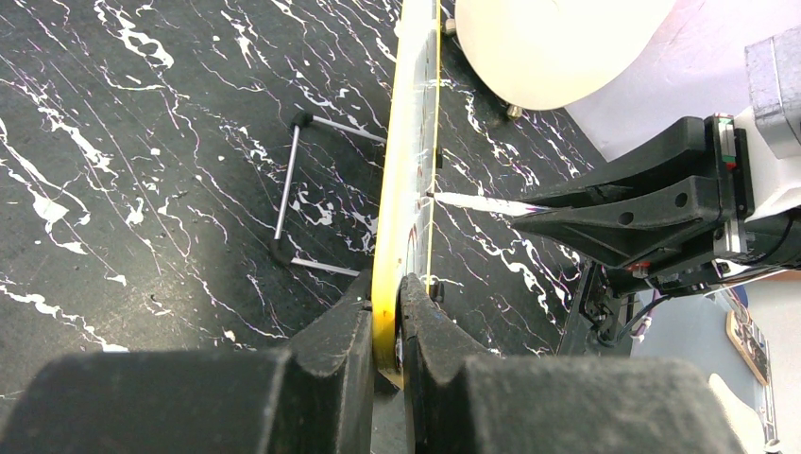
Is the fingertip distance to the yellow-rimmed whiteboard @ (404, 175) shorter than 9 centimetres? yes
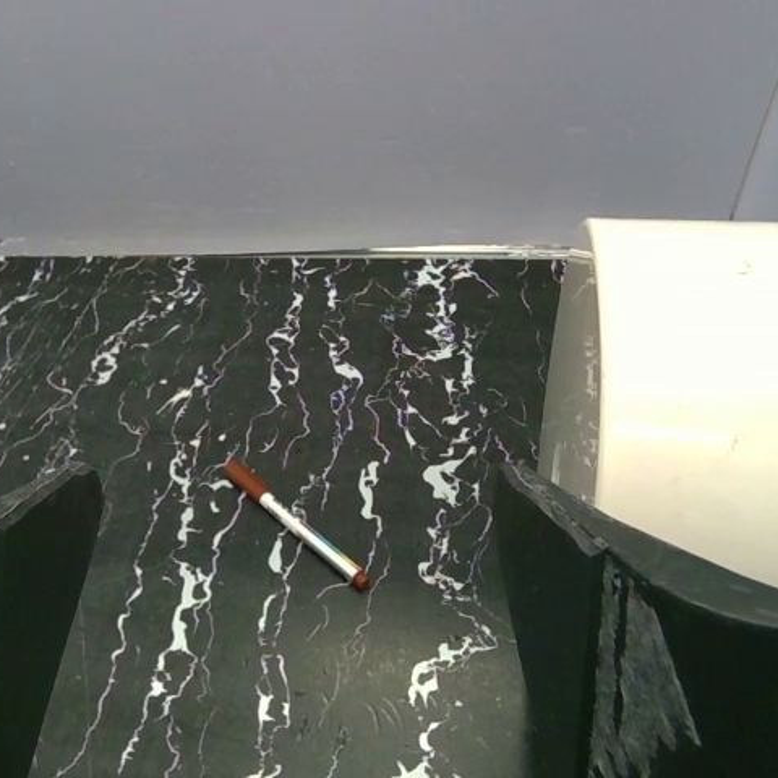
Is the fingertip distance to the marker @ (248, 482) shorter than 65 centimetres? yes
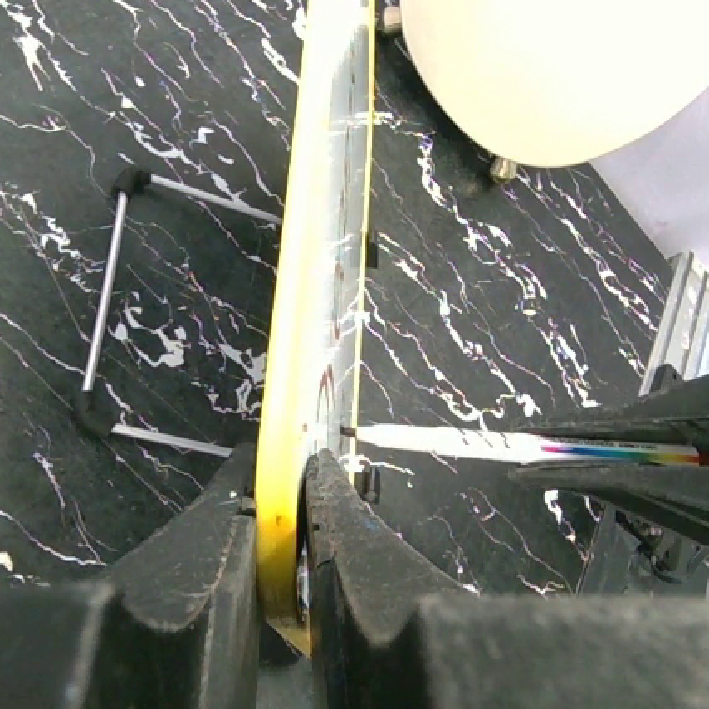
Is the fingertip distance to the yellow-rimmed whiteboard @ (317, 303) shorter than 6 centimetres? yes
